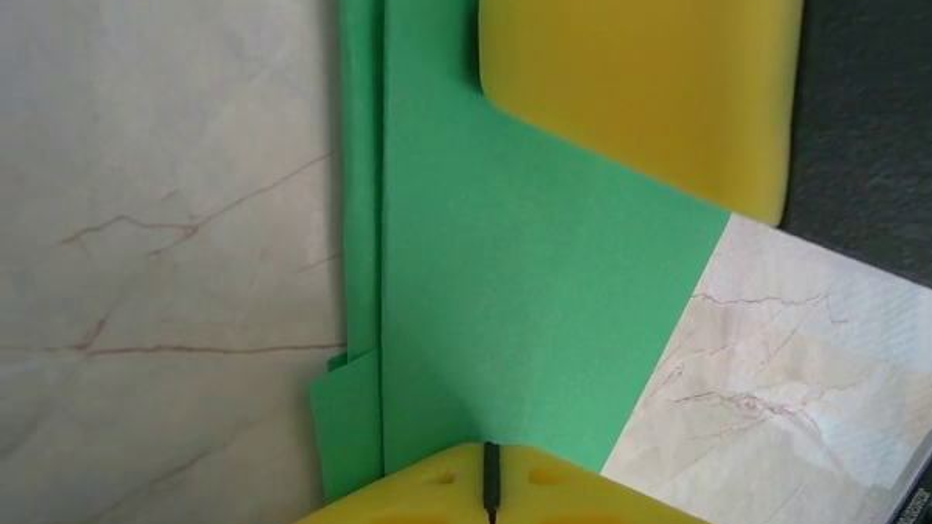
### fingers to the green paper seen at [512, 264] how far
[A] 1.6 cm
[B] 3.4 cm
[B] 3.4 cm

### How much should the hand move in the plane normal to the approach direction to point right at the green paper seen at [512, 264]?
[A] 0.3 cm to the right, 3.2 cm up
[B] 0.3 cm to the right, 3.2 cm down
[A] 0.3 cm to the right, 3.2 cm up

